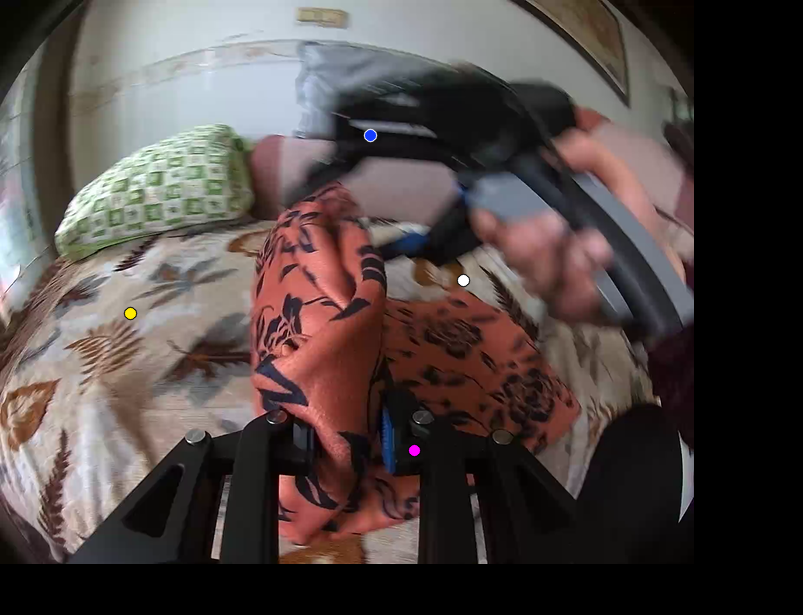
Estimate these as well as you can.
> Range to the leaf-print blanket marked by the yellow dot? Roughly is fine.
0.30m.
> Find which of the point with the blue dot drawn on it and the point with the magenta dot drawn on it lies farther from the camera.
The point with the blue dot drawn on it.
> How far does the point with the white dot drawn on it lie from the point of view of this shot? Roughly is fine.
0.47m.
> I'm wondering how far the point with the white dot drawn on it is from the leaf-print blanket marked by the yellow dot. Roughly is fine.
0.57m.
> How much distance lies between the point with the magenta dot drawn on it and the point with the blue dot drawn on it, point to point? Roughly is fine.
0.14m.
